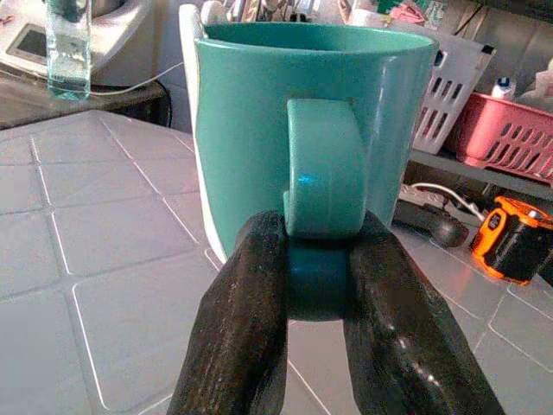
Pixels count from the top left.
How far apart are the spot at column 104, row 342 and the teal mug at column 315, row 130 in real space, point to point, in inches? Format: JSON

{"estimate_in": 7.5}

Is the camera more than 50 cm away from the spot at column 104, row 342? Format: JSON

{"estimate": false}

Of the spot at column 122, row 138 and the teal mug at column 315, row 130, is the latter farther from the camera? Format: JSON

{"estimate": false}

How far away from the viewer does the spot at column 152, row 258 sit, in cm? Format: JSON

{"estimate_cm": 28.2}

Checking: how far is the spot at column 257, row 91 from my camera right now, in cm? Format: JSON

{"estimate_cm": 8.6}

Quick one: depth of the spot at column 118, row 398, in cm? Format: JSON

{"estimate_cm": 17.5}

